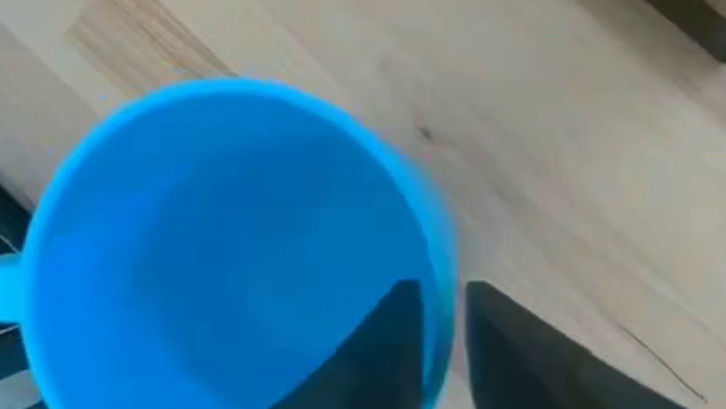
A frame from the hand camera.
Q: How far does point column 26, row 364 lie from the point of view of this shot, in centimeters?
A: 18.8
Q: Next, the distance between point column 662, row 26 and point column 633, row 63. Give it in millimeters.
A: 14
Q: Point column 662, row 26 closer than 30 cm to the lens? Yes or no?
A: Yes.
